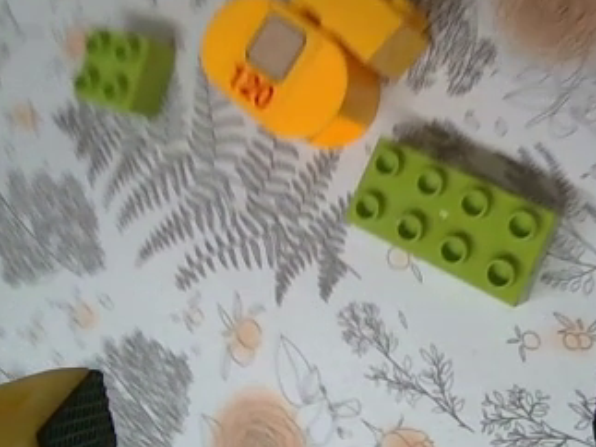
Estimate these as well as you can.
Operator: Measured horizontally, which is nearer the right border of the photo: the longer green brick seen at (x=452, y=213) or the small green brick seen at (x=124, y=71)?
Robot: the longer green brick
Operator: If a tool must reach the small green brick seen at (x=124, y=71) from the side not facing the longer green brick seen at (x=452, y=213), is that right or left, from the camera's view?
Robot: left
